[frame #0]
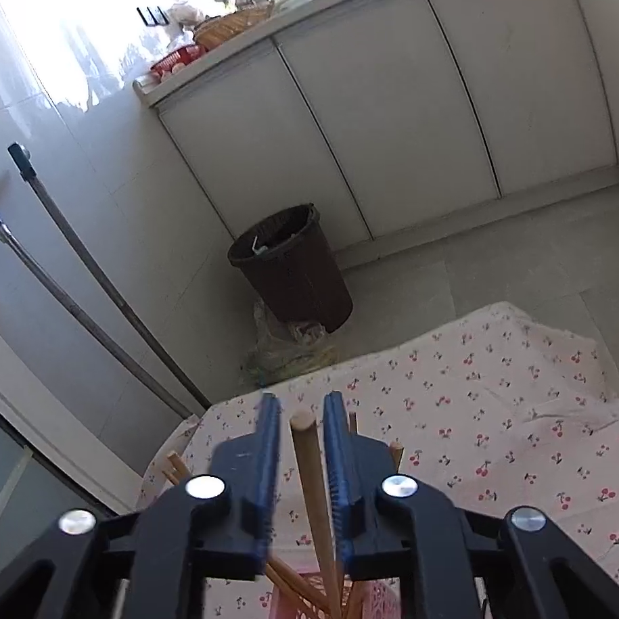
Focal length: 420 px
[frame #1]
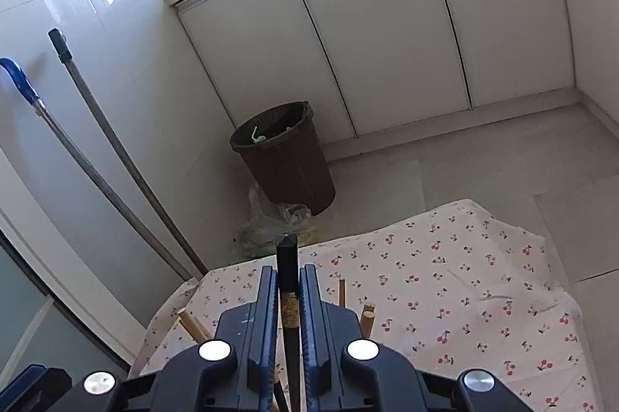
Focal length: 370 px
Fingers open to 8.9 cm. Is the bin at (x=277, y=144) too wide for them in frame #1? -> yep
